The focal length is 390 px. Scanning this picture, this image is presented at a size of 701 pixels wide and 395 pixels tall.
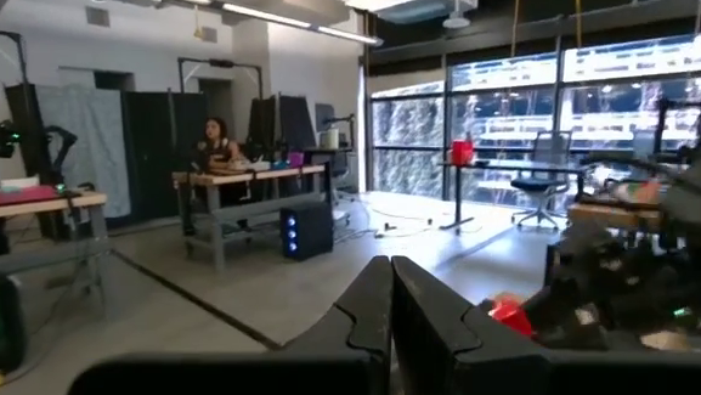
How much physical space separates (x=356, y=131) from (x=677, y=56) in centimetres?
385.6

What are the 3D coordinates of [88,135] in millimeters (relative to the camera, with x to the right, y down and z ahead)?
(-2974, -701, 4499)

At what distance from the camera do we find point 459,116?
5.380 m

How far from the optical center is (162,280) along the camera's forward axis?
3.423 meters

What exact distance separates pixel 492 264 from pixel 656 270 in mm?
3441

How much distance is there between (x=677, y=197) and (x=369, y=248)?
155.20 inches

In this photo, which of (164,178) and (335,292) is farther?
(164,178)

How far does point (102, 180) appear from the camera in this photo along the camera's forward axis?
15.164 feet

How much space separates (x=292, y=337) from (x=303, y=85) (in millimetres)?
4056

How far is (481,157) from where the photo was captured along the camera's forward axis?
5231 millimetres

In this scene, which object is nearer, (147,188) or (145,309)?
(145,309)

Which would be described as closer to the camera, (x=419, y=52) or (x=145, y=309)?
(x=145, y=309)

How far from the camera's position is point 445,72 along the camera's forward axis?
17.867ft

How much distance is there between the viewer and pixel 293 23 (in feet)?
16.563

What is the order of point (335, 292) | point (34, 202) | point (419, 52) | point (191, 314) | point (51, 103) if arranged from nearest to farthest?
point (34, 202), point (191, 314), point (335, 292), point (51, 103), point (419, 52)

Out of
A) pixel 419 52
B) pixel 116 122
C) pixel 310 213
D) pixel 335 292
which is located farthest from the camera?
pixel 419 52

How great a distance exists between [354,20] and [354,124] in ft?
5.020

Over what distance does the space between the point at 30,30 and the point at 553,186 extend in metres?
6.115

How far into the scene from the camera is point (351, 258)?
3.888m

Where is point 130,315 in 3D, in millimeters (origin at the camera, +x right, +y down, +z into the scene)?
(-1561, 838, 2785)

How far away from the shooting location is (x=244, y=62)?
5.537m

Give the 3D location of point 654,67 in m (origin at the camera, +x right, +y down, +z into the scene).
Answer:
(3.146, -1.346, 3.996)

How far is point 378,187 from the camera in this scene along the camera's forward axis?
20.819 ft
